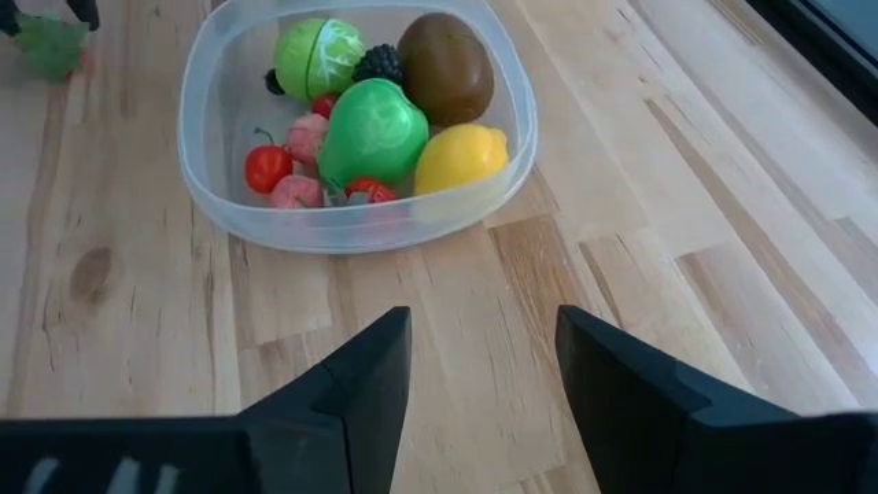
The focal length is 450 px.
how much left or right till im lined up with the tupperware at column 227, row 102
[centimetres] left: 15 centimetres
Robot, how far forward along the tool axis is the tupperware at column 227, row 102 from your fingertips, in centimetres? 19 centimetres
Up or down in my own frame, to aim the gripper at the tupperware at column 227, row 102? up
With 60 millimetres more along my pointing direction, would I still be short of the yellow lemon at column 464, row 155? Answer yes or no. yes
